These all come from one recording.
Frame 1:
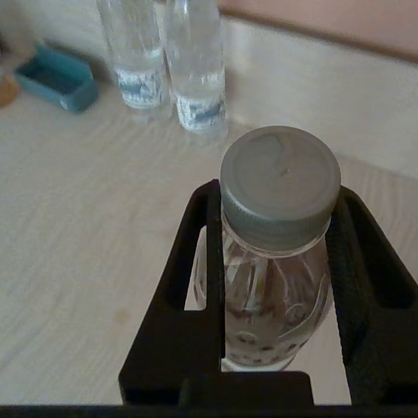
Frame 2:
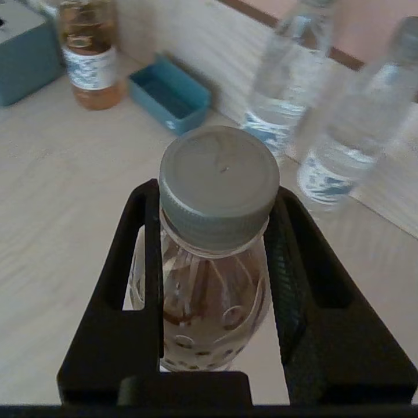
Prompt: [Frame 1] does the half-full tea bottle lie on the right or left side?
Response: right

